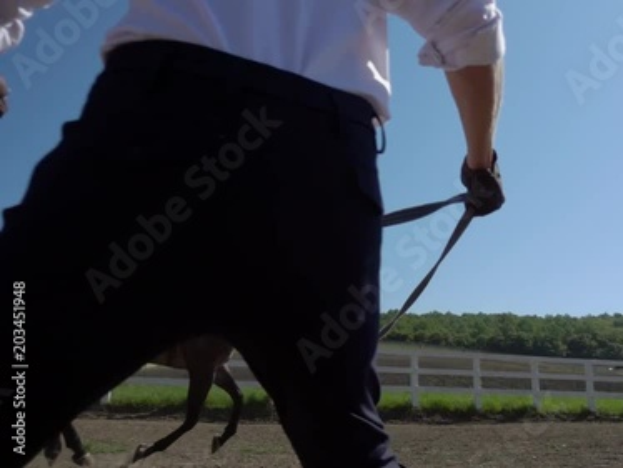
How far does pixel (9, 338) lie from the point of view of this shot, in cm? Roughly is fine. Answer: 137 centimetres
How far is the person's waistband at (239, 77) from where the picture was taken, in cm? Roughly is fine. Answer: 145 centimetres
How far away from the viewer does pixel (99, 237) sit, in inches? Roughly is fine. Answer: 55 inches
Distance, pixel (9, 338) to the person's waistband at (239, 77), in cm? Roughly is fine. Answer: 44 centimetres
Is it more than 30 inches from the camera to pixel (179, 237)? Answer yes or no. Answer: yes
